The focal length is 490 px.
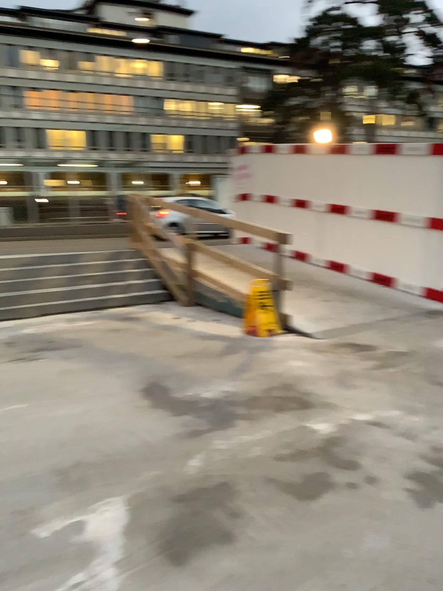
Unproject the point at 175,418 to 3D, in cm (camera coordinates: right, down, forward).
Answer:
(-31, 88, 337)

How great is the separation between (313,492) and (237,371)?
180cm

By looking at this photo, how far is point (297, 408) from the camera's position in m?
3.47

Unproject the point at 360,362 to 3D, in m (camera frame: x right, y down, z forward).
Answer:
(1.25, 0.66, 4.41)

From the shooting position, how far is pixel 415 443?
9.80ft

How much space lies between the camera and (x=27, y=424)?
3285 millimetres

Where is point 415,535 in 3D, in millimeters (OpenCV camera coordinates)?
(859, 1086, 2160)

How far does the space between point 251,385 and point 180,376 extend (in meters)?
0.63

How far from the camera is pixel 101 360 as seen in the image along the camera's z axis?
4.54 m

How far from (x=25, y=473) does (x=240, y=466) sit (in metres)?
1.19

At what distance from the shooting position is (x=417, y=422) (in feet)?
10.7

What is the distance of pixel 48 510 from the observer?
2.39 metres

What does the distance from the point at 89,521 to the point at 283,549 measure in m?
0.91

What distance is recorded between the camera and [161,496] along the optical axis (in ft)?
8.15

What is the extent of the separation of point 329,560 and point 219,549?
18.2 inches

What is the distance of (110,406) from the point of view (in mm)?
3557

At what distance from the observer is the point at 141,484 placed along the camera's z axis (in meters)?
2.59
